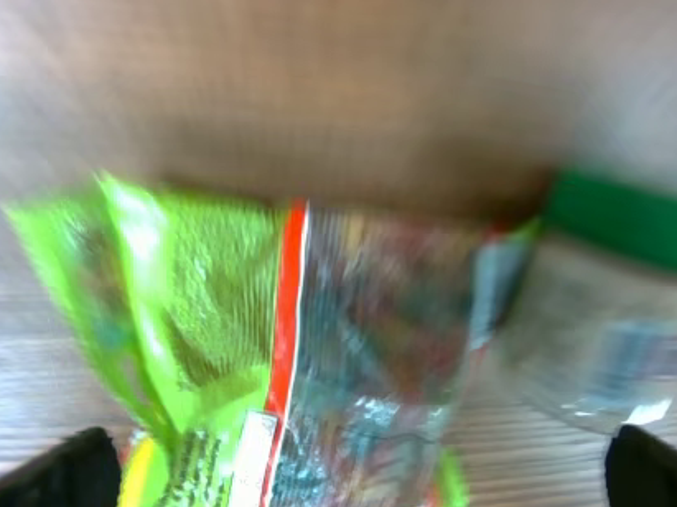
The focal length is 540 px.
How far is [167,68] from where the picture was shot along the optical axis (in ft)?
0.539

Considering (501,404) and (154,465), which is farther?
(501,404)

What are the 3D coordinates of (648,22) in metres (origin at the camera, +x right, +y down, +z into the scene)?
(0.112, -0.084, 0.189)

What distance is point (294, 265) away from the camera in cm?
16.5

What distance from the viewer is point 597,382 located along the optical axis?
0.544ft

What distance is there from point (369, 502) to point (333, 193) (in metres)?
0.119

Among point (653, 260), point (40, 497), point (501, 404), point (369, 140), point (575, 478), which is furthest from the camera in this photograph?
point (575, 478)

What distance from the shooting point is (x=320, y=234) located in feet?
0.540

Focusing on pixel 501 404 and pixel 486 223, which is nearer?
pixel 486 223

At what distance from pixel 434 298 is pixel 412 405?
42 mm

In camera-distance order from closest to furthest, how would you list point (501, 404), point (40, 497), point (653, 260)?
point (40, 497), point (653, 260), point (501, 404)

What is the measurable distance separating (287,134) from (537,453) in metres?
0.193

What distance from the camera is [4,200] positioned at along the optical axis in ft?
0.551

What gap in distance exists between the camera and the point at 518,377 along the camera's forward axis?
0.616ft

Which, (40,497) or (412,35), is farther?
(412,35)

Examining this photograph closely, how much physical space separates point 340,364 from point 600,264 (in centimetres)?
9.1

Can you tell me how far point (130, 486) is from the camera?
17.5 cm

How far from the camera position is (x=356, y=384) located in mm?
182

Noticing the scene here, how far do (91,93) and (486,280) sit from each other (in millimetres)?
136

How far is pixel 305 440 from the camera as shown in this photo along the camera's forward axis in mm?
188

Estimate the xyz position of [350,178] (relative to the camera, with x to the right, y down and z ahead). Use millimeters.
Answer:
(4, -26, 187)

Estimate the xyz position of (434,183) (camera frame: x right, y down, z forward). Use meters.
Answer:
(0.035, -0.025, 0.193)
